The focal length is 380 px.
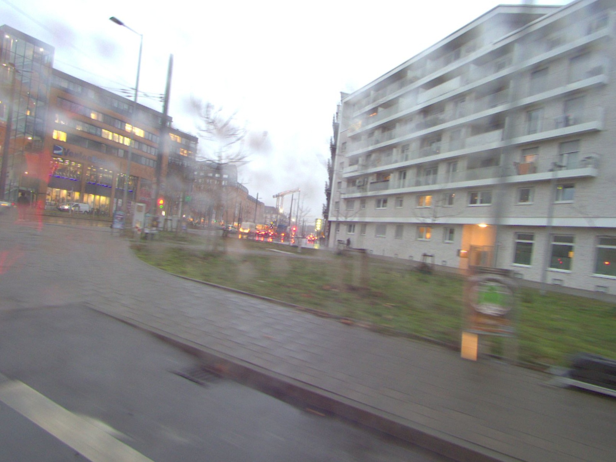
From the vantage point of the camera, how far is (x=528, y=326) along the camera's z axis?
848 cm

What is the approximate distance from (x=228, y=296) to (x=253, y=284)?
5.70 ft

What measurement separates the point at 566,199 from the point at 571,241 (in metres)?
3.82

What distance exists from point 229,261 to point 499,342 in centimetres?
937

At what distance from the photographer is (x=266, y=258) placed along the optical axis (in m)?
17.0

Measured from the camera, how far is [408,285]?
1320cm

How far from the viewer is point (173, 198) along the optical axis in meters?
33.3

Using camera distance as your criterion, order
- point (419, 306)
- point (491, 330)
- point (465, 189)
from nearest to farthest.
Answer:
point (491, 330), point (419, 306), point (465, 189)

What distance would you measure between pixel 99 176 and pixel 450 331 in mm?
44666

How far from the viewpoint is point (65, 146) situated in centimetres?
7715

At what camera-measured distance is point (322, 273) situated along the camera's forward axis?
14085 millimetres

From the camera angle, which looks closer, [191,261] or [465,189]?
[191,261]

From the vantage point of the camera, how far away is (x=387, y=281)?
45.7 ft

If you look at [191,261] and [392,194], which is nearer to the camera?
[191,261]

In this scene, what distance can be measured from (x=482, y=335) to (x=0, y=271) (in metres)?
8.53

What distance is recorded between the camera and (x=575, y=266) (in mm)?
24911

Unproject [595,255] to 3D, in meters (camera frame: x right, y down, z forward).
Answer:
(17.73, 1.50, 24.06)

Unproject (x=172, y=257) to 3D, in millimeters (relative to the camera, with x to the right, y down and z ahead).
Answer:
(-4575, 861, 12645)

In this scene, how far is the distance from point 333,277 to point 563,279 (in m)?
20.3

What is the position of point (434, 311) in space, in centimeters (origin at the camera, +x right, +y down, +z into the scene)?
(291, 180, 885)

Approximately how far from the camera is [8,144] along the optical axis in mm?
32851

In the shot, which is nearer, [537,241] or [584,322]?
[584,322]

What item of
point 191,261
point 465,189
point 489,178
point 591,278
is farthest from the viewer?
point 465,189
